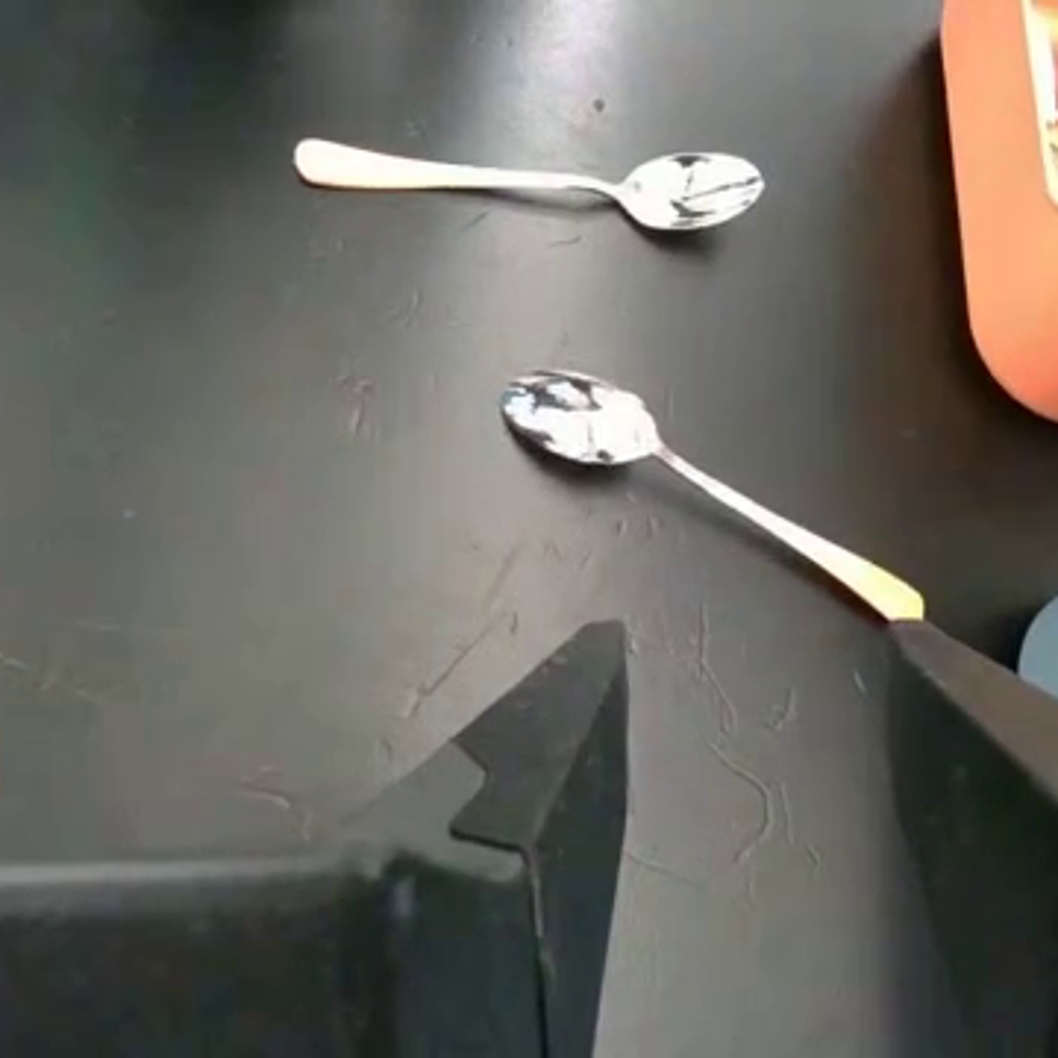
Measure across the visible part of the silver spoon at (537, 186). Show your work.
Physical span ~ 16.5 cm
Opposite edges: (303, 178), (758, 194)
Span in pixels = sqrt((758 - 303)**2 + (194 - 178)**2) = 455 px
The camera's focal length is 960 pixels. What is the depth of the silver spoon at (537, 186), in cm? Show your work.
Depth = focal length * physical span / span in pixels = 960 * 16.5 / 455 = 34.8 cm
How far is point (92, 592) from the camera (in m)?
0.27
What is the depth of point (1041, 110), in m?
0.35
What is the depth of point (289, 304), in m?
0.32
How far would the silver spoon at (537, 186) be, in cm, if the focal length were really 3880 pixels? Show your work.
Depth = focal length * physical span / span in pixels = 3880 * 16.5 / 455 = 140.7 cm
